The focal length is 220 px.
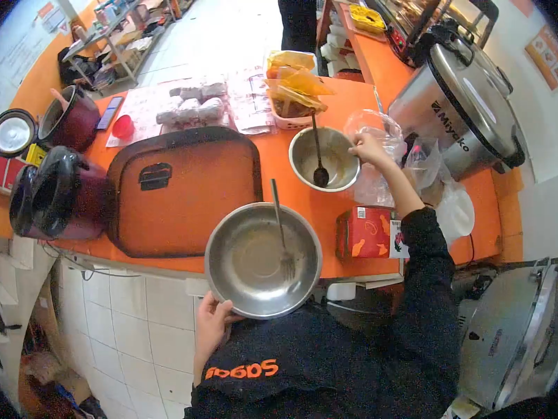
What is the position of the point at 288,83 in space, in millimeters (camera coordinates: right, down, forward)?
(25, -308, 459)

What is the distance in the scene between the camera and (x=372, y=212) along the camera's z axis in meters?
0.447

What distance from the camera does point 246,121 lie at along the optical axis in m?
0.592

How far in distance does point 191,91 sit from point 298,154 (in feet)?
1.206

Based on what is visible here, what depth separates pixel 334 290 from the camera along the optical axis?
1.698 ft

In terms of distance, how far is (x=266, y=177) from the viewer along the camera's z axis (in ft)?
1.938

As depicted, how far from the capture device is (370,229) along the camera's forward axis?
43.8 centimetres

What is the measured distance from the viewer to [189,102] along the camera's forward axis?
0.513 metres

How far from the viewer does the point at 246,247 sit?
1.346 feet

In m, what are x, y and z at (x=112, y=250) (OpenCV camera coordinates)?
(-0.473, 0.118, 0.467)

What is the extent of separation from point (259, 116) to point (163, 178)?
1.116ft

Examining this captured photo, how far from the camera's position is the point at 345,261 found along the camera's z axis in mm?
508

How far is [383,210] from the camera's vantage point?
0.451 metres

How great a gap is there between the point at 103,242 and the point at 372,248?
0.703m

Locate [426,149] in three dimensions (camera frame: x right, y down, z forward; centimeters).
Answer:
(37.8, -15.2, 44.0)
